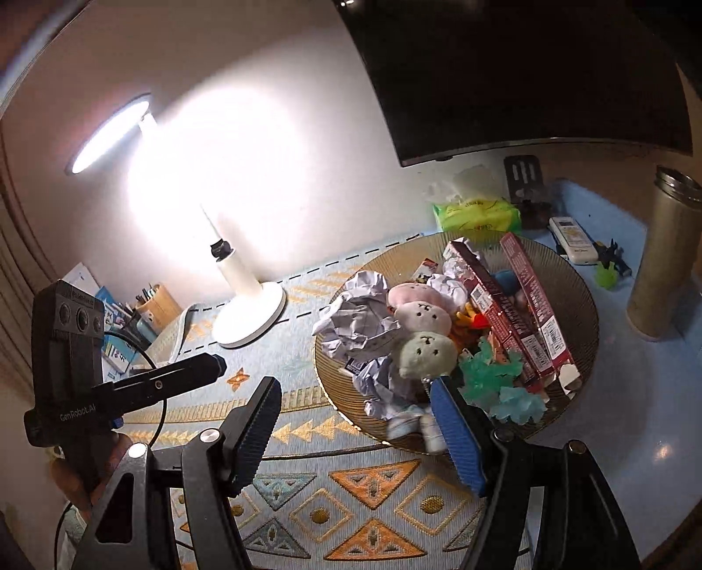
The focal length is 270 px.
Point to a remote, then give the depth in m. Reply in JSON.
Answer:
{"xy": [573, 239], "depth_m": 0.314}

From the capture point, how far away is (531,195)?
1.198ft

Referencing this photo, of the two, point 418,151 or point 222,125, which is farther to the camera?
point 222,125

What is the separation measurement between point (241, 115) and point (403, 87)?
0.884 ft

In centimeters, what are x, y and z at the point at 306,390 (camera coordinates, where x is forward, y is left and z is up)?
(31.6, 5.8, -9.8)

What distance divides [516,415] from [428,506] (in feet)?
0.346

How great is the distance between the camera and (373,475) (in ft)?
0.699

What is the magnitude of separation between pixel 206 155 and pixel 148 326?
43.9 cm

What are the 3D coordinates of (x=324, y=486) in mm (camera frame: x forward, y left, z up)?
(218, 29, -168)

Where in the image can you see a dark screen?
[527,70]

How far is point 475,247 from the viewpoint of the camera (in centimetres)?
28.7

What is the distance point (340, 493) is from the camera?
20.8 cm

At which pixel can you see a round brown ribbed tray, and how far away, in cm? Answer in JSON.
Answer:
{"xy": [584, 303], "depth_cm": 17.7}

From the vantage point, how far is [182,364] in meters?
0.136

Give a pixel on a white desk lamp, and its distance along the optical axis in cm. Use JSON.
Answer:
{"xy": [246, 307], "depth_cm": 48.3}

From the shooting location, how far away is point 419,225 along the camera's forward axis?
0.484 meters

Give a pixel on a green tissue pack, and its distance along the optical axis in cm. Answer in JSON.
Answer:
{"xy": [478, 215], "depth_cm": 36.5}

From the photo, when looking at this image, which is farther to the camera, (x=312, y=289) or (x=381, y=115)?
(x=312, y=289)

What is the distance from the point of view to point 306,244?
0.509 metres

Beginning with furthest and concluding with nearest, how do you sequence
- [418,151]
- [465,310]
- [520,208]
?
1. [520,208]
2. [418,151]
3. [465,310]

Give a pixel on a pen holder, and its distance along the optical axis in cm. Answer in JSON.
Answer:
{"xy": [158, 303], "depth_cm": 49.5}

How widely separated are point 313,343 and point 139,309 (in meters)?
0.451

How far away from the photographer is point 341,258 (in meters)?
0.518
